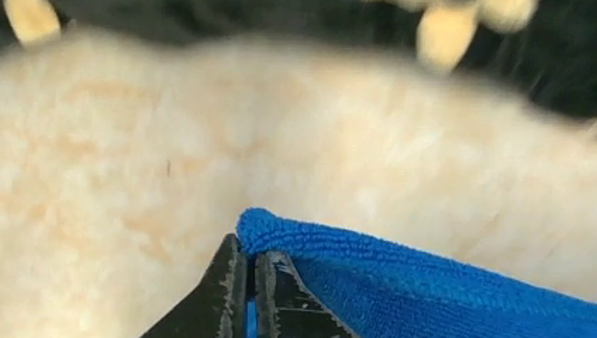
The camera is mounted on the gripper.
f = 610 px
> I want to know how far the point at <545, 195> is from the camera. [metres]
Close to 0.478 m.
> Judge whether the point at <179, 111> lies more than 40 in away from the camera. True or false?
false
